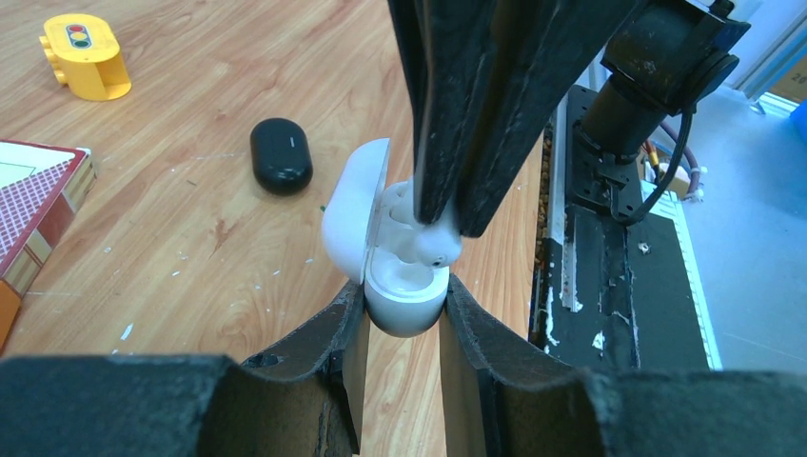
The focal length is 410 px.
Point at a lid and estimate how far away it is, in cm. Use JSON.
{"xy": [351, 209], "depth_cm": 11.0}
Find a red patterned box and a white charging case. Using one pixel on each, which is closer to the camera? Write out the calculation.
Red patterned box: at (46, 171), depth: about 22.6 cm
White charging case: at (404, 286), depth: about 10.9 cm
Comparison: 10.9 < 22.6
Closer to the camera: white charging case
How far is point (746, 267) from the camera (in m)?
0.35
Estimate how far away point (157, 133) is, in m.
0.29
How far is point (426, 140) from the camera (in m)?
0.08
